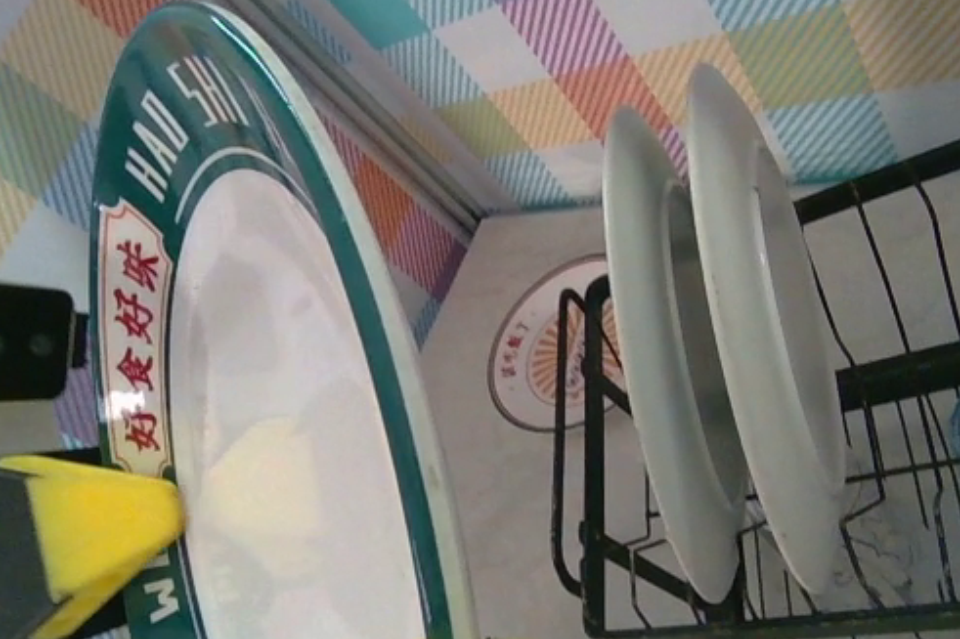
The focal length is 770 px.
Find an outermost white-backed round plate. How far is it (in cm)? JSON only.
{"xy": [769, 323], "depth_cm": 22.8}
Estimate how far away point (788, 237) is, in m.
0.283
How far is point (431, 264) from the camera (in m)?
1.003
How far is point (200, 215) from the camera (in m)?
0.175
